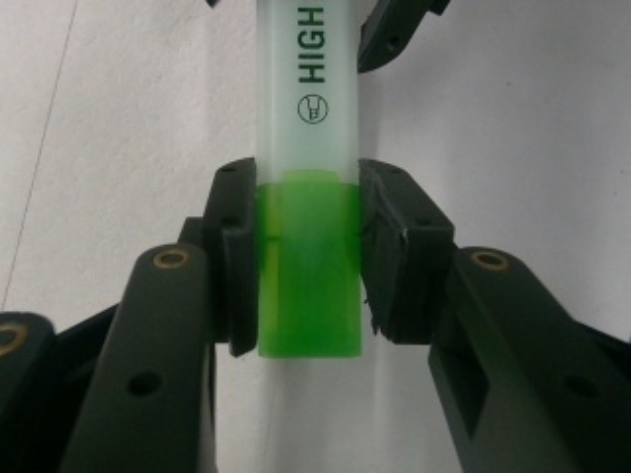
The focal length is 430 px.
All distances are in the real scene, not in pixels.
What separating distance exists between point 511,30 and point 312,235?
0.117 meters

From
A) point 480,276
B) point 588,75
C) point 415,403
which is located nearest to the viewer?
point 480,276

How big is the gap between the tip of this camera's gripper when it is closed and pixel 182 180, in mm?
53

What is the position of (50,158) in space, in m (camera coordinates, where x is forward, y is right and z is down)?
(0.139, -0.091, -0.027)

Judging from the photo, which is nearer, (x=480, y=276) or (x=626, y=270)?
(x=480, y=276)

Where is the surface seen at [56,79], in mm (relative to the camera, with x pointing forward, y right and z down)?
(144, -92, -56)

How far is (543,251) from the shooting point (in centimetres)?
14.0

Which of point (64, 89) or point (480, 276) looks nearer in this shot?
point (480, 276)

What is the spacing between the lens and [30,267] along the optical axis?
0.436 feet

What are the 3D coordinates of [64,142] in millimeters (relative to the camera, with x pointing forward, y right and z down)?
(140, -87, -32)

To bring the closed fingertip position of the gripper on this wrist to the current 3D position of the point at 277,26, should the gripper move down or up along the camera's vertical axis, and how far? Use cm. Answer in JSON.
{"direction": "up", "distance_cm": 4.1}

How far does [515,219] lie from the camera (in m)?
0.142

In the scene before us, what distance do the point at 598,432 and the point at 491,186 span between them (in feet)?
0.340

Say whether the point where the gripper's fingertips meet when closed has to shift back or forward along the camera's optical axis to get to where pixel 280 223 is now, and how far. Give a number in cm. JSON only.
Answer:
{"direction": "back", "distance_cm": 1.8}

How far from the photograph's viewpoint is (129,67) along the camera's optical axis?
0.478ft

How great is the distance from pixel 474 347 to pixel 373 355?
2.57 inches

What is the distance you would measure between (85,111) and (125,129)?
0.016 metres

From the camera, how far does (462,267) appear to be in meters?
0.079

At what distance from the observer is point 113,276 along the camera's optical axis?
133 mm

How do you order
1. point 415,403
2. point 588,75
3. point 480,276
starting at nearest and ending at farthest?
point 480,276 < point 415,403 < point 588,75

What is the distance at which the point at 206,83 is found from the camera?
14.6cm

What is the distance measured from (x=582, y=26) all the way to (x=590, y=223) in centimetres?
6.9

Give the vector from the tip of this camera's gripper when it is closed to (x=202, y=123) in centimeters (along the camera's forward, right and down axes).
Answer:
(3.5, -3.4, -3.4)

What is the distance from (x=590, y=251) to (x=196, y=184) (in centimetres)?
12.7

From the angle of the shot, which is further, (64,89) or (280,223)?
(64,89)

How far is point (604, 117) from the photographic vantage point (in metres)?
0.149

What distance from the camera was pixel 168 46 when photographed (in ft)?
0.484
